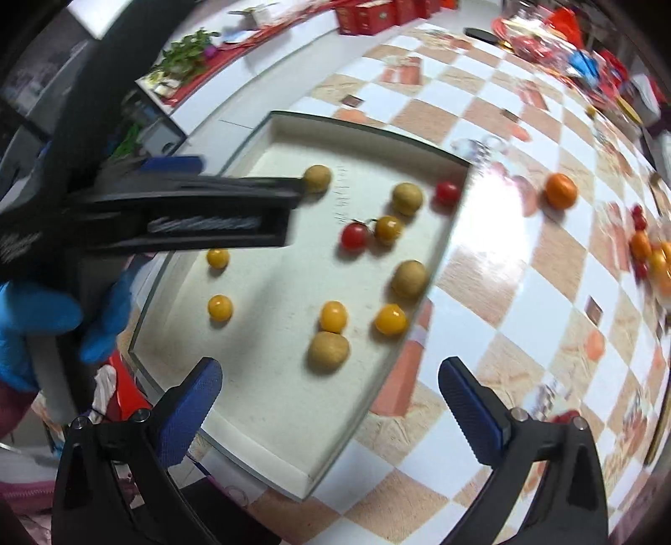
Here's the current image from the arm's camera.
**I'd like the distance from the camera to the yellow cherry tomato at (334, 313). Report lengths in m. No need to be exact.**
0.18m

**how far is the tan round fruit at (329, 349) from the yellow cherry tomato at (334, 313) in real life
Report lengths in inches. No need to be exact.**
1in

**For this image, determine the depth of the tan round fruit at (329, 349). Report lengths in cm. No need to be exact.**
17cm

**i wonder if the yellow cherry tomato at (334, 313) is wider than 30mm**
no

